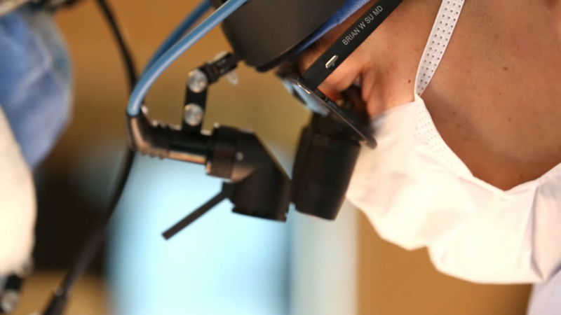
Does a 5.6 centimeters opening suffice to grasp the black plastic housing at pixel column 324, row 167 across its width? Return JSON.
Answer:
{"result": true}
